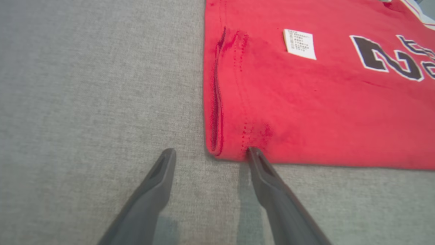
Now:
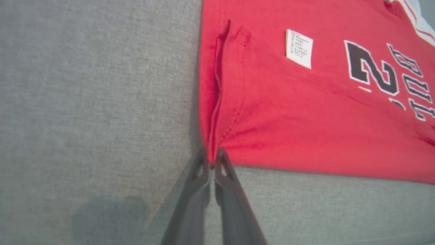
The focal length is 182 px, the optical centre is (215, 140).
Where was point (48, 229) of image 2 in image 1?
out of view
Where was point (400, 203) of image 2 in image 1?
out of view
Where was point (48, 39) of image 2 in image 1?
[24, 184]
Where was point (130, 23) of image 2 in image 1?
[119, 147]
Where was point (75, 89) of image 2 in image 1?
out of view
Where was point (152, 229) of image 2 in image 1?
out of view
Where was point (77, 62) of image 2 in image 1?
[56, 210]
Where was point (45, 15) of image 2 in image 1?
[22, 152]
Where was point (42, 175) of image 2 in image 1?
out of view
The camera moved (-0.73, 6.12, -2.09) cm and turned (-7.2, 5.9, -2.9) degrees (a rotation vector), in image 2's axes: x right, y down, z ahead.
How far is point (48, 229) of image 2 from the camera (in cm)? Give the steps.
Match in image 1: out of view, so can't triangulate
Depth ≈ 8.6 cm
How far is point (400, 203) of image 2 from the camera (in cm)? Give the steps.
Match in image 1: out of view, so can't triangulate
Depth ≈ 17.5 cm
